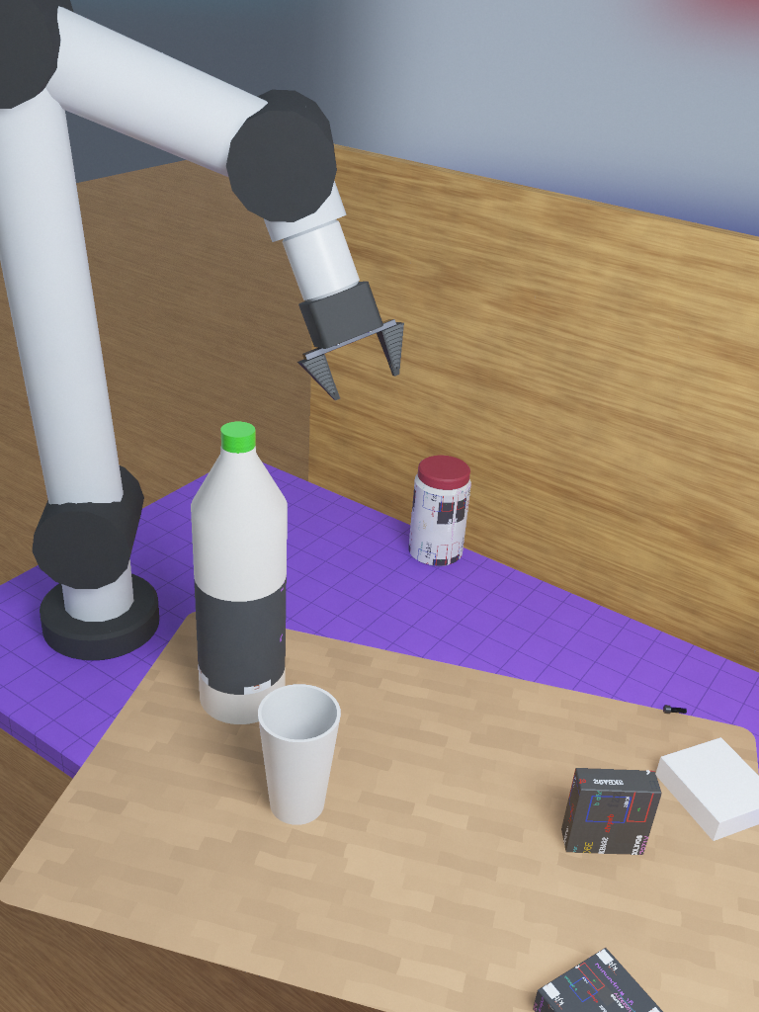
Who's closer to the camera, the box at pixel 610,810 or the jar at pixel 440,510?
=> the box
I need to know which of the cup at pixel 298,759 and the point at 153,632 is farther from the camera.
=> the point at 153,632
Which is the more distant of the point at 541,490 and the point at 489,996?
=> the point at 541,490
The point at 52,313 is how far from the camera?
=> 34.7 inches
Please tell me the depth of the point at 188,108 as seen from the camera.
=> 32.8 inches
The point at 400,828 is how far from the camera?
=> 35.3 inches
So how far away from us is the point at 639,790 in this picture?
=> 33.3 inches
